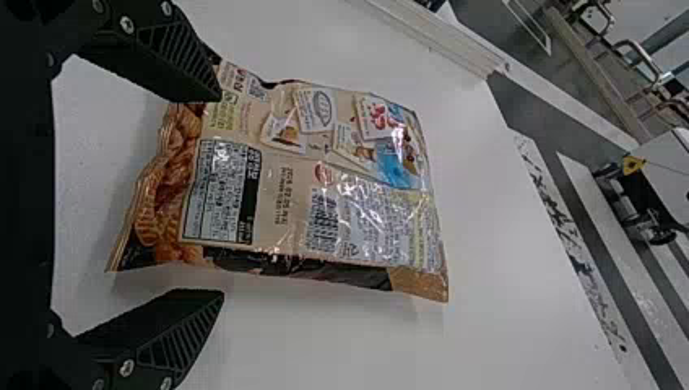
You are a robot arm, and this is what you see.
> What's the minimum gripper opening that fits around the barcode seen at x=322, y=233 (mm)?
17 millimetres.
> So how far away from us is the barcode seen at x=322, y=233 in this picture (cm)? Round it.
21 centimetres.
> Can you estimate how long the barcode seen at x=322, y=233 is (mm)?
34 millimetres.
